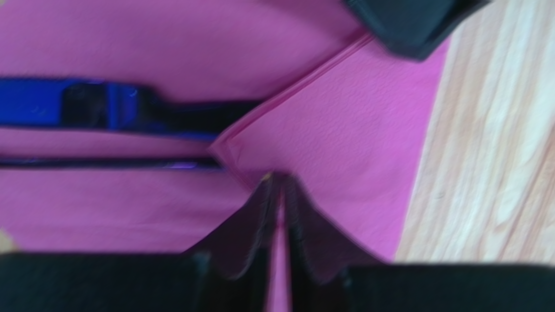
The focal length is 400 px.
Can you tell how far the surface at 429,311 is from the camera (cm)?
3.1 cm
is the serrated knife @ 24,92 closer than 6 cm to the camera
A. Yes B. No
B. No
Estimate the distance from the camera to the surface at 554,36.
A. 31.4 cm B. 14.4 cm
B. 14.4 cm
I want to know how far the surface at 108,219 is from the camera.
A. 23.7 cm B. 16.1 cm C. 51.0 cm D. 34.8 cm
B. 16.1 cm
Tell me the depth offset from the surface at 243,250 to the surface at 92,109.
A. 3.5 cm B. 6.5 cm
B. 6.5 cm
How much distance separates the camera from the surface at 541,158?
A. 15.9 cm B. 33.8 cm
A. 15.9 cm
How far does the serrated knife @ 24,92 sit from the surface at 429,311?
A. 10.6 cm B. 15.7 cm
B. 15.7 cm
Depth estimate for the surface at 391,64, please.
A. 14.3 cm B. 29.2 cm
A. 14.3 cm
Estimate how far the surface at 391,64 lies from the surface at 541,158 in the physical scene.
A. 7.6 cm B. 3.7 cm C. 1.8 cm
A. 7.6 cm
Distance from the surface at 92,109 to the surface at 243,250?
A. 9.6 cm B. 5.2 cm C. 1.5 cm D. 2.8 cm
A. 9.6 cm
